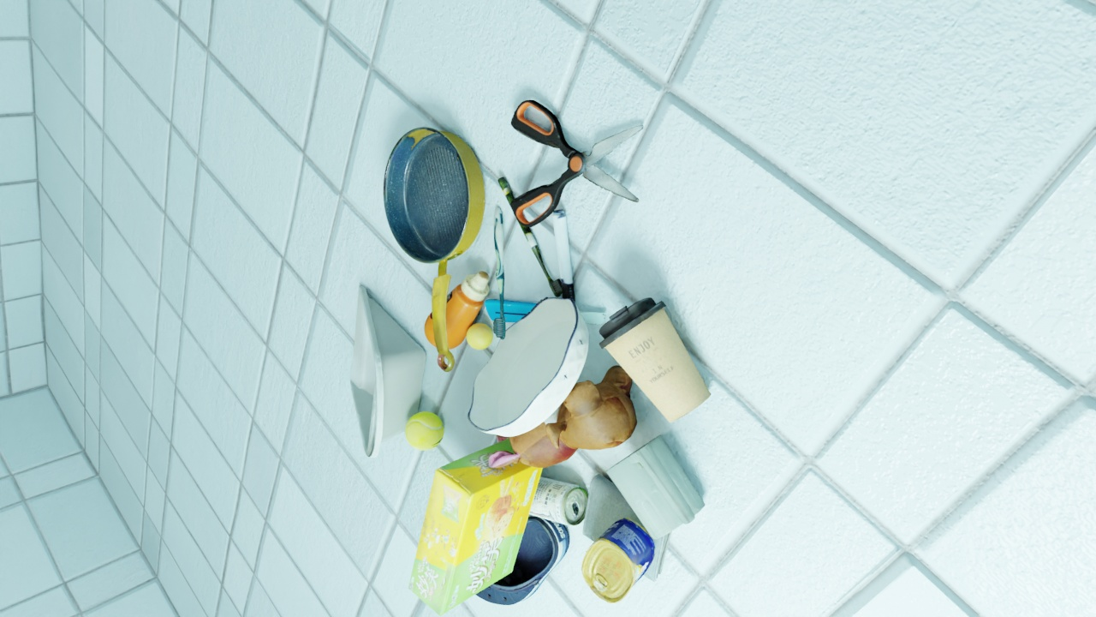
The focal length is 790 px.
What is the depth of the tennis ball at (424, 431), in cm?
132.5
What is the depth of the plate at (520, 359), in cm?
101.0
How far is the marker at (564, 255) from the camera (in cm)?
104.0
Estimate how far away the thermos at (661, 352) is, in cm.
93.6
